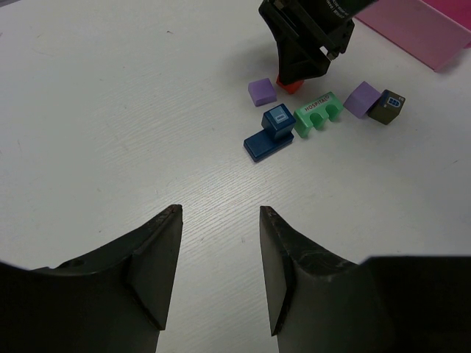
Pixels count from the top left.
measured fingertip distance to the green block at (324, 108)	10.8 inches
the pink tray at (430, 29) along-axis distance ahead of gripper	12.7 inches
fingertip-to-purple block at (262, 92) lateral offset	Right 1.9 inches
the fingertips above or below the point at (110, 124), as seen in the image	Below
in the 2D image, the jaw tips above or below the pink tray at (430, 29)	Below
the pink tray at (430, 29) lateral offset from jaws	Right 10.8 inches
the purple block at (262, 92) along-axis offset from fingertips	10.2 inches
